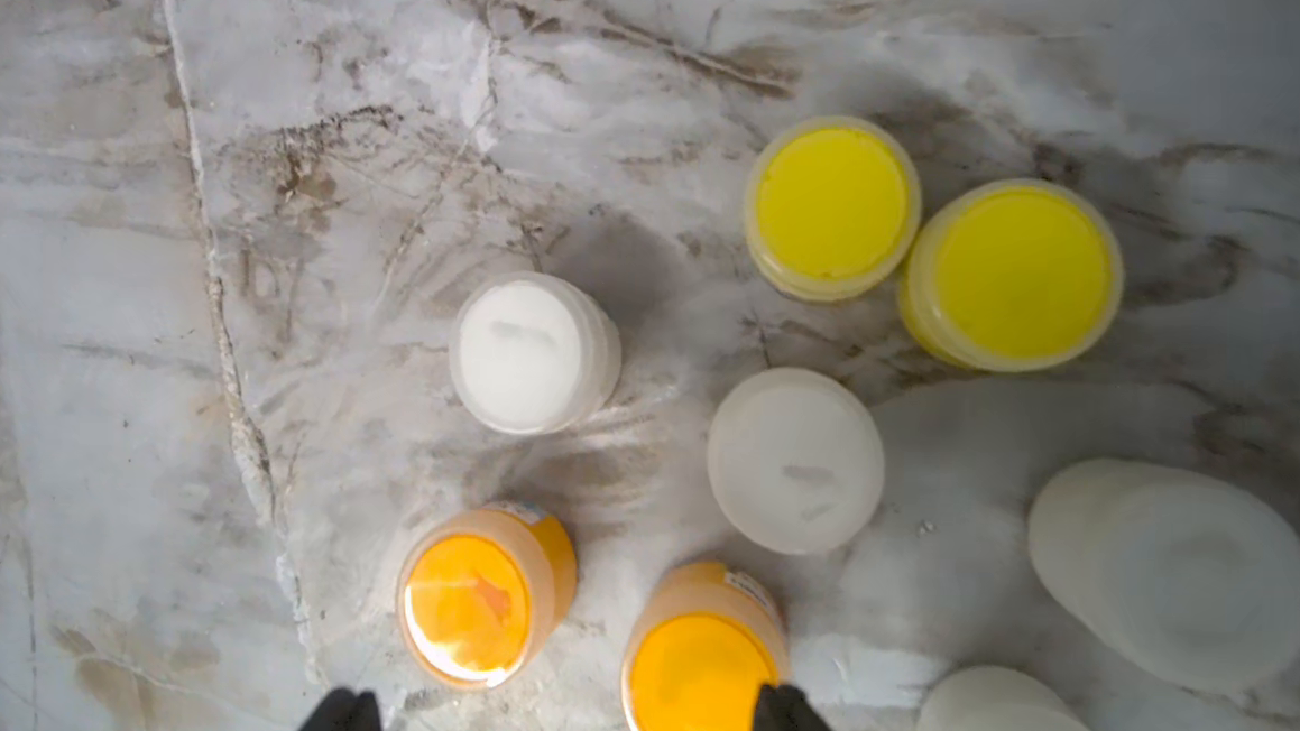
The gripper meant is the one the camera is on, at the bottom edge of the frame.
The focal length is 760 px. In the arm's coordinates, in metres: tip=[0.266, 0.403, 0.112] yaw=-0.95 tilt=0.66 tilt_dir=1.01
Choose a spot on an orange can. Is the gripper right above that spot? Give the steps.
Orange can: pixel (697, 677)
Going straight down, the gripper lands at: (655, 603)
Offset right in the image ≈ 0.009 m
Offset up in the image ≈ -0.011 m
Image right, in the arm's axes = (cos(yaw), sin(yaw)) = (cos(-0.95), sin(-0.95)) = (0.582, -0.813)
Image up, in the arm's axes = (-sin(yaw), cos(yaw)) = (0.813, 0.582)
Move = offset right × image right + offset up × image up = 0.009 × (0.582, -0.813) + (-0.011) × (0.813, 0.582) = (-0.004, -0.014) m
New position = tip + move = (0.266, 0.403) + (-0.004, -0.014) = (0.262, 0.389) m
Distance to move = √((-0.004)² + (-0.014)²) = 0.015 m
Lined up (within 0.02 m)? 0.015 < 0.02, so yes
